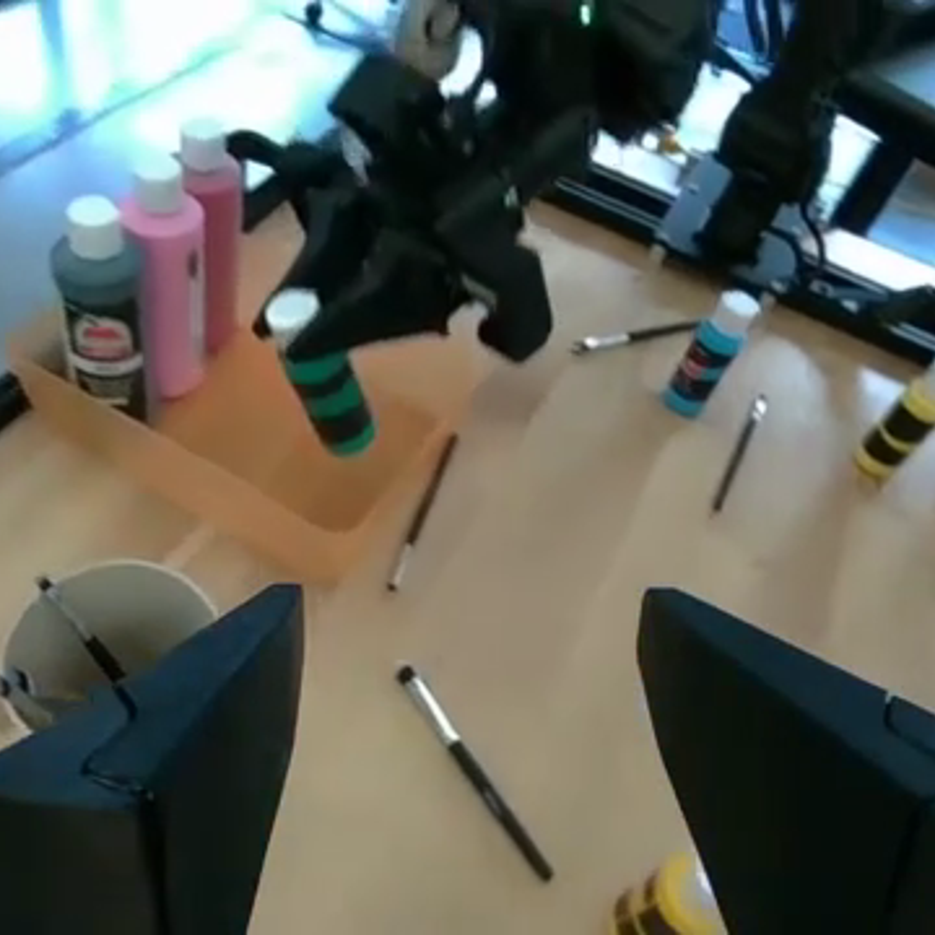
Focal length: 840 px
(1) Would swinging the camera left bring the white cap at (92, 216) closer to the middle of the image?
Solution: yes
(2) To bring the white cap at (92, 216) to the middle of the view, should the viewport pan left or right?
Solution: left
